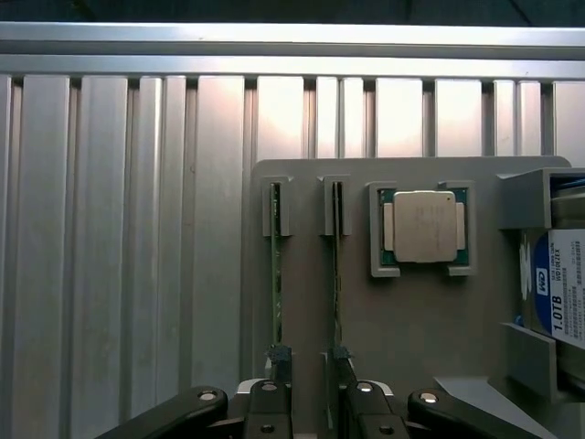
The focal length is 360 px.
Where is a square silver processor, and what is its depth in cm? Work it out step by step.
Position in the image: (425, 214)
Edges: (425, 191), (425, 262)
Apparent size = 262 − 191 = 71 px
Physical size ≈ 4.2 cm
Distance from the camera = focal length × physical size / apparent size = 360 × 4.2 / 71 = 21.3 cm
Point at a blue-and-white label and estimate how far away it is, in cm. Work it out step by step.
Position in the image: (559, 297)
Edges: (558, 230), (558, 338)
Apparent size = 338 − 230 = 108 px
Physical size ≈ 5.8 cm
Distance from the camera = focal length × physical size / apparent size = 360 × 5.8 / 108 = 19.3 cm
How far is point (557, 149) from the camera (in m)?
0.238
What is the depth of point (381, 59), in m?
0.241
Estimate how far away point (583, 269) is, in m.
0.174
